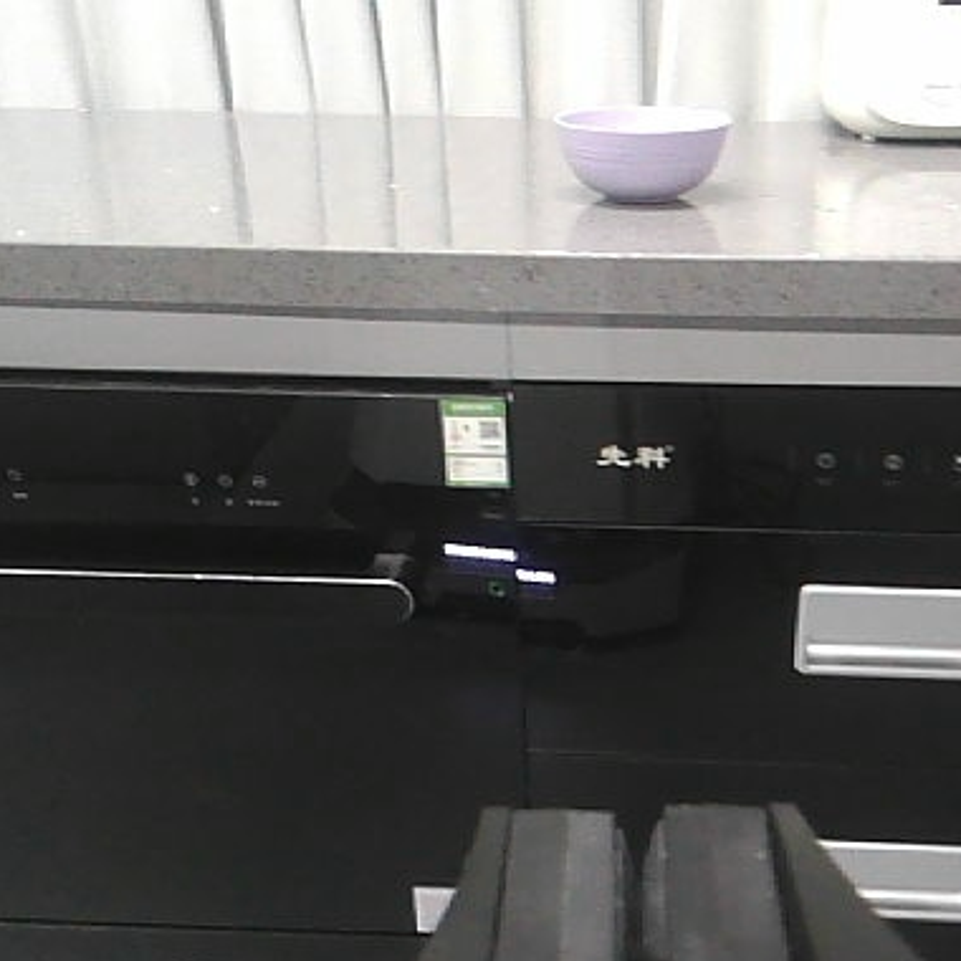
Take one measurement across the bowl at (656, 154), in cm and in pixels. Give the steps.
Actual size ~ 11.5 cm
Edges: (565, 154), (719, 154)
Apparent size = 719 - 565 = 154 px
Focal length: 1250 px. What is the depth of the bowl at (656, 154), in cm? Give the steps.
Depth = focal length * actual size / apparent size = 1250 * 11.5 / 154 = 93.3 cm
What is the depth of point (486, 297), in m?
0.828
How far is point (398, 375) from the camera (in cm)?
86.4
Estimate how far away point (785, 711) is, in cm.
96.9
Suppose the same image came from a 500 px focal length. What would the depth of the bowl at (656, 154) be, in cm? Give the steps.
Depth = focal length * actual size / apparent size = 500 * 11.5 / 154 = 37.3 cm
